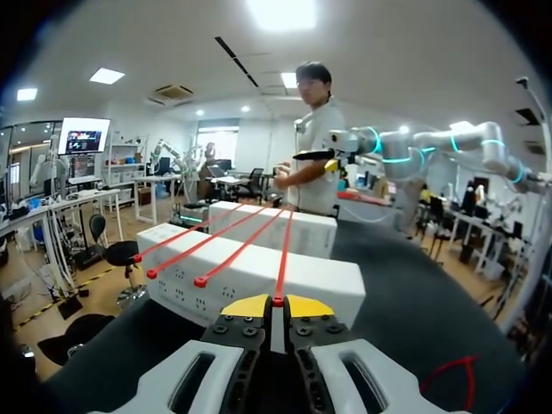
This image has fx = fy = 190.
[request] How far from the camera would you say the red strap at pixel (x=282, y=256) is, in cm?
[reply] 19.3 cm.
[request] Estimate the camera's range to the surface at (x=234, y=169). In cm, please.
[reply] 554.8 cm.
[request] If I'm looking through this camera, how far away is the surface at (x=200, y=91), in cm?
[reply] 326.6 cm.
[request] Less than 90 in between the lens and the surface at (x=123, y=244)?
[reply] Yes.
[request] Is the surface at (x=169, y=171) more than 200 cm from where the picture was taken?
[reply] Yes.
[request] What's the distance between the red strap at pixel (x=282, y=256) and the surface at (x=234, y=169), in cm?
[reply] 562.7 cm.
